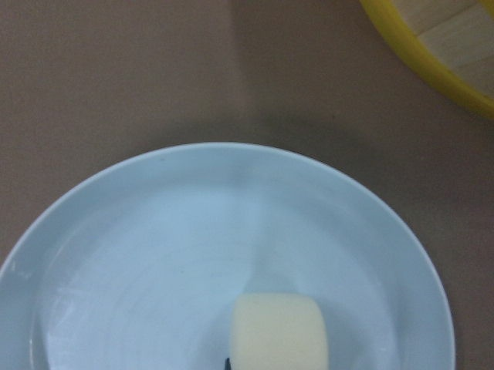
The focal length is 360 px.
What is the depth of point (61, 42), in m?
0.140
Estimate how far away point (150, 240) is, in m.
0.148
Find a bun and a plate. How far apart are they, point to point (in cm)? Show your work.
Bun: at (279, 331), depth ≈ 12.9 cm
Plate: at (154, 231), depth ≈ 14.7 cm
Offset in the image plane ≈ 6.0 cm
Depth offset = 14.7 − 12.9 = 1.8 cm
Total distance = √(offset in the image plane² + depth offset²) = √(6.0² + 1.8²) = 6.3 cm
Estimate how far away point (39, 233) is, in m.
0.129
